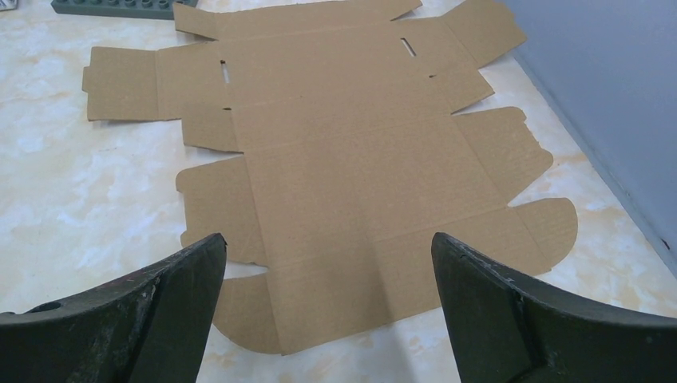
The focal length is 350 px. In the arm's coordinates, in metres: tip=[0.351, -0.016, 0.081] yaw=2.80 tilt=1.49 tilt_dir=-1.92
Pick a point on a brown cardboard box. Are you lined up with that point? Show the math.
Brown cardboard box: at (365, 171)
Going straight down, the gripper lands at: (326, 294)
Gap right in the image ~ 0.027 m
Gap up in the image ~ 0.089 m
Image right, in the arm's axes = (cos(yaw), sin(yaw)) = (cos(2.80), sin(2.80)) = (-0.942, 0.335)
Image up, in the arm's axes = (-sin(yaw), cos(yaw)) = (-0.335, -0.942)
Move = gap right * image right + gap up * image up = 0.027 * (-0.942, 0.335) + 0.089 * (-0.335, -0.942) = (-0.055, -0.075) m
New position = tip + move = (0.351, -0.016) + (-0.055, -0.075) = (0.296, -0.091) m
Length of the move = sqrt((-0.055)**2 + (-0.075)**2) = 0.093 m
Lined up (within 0.02 m)? 0.093 >= 0.02, so no
